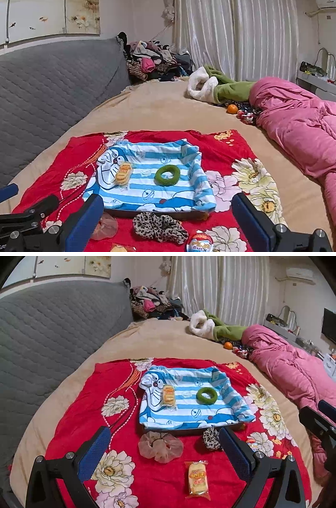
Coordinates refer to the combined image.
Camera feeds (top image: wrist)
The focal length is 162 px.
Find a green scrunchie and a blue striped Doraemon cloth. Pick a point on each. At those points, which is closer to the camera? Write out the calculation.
Green scrunchie: at (167, 174), depth ≈ 48.8 cm
Blue striped Doraemon cloth: at (144, 191), depth ≈ 44.1 cm
Comparison: 44.1 < 48.8
Closer: blue striped Doraemon cloth
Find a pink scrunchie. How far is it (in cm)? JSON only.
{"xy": [104, 226], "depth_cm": 32.2}
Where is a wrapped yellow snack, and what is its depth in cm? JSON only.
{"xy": [123, 173], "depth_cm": 46.6}
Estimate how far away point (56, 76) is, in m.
0.75
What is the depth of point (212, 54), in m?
2.14
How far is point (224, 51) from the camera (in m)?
2.07
